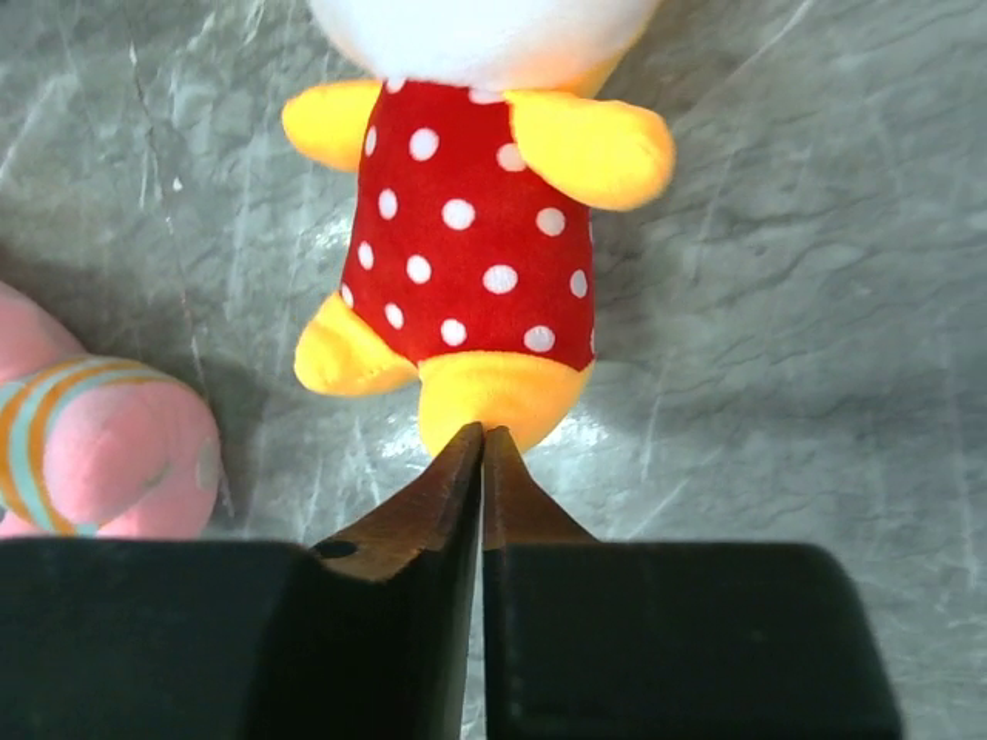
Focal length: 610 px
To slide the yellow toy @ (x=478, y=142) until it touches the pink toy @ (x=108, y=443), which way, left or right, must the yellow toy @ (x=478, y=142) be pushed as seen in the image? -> left
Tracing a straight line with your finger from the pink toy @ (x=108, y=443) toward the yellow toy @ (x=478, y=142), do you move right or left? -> right
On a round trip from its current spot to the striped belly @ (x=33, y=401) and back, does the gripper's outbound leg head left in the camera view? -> yes
